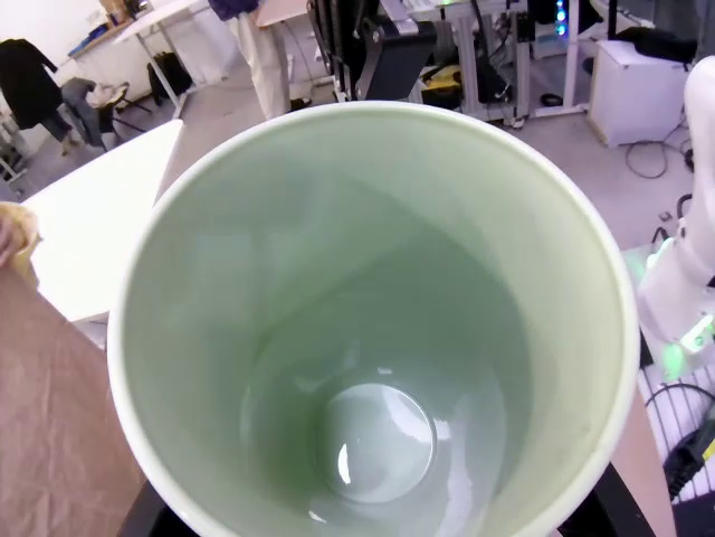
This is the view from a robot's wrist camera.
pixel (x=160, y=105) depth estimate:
326.6 centimetres
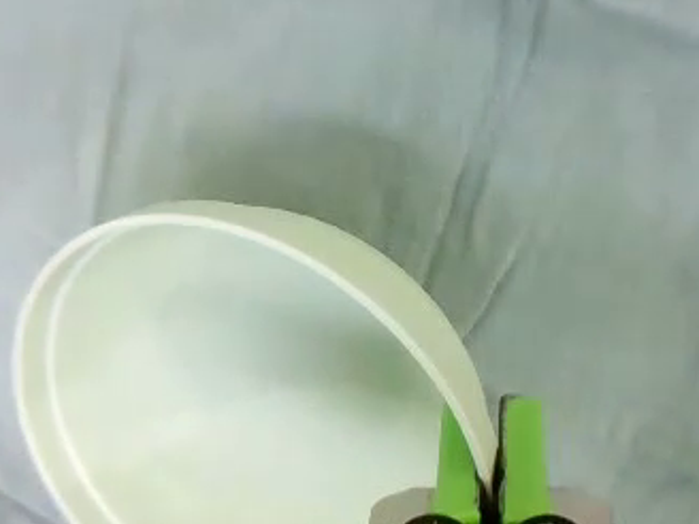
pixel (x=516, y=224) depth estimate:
18.5 centimetres
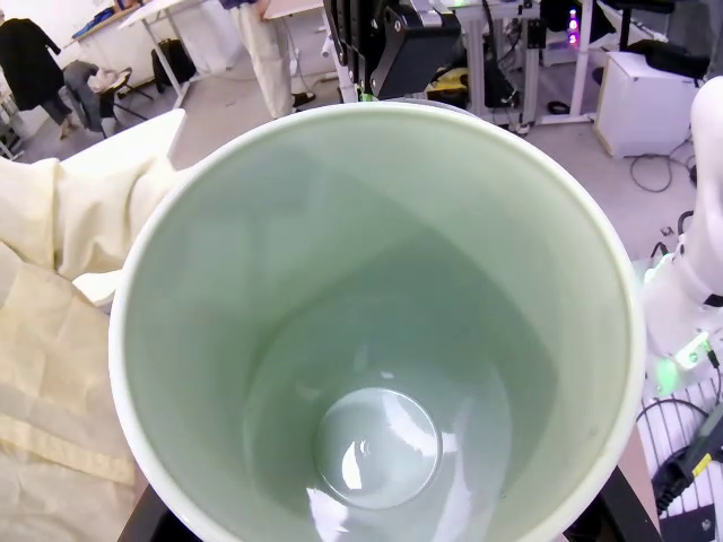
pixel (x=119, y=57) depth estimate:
305.3 centimetres
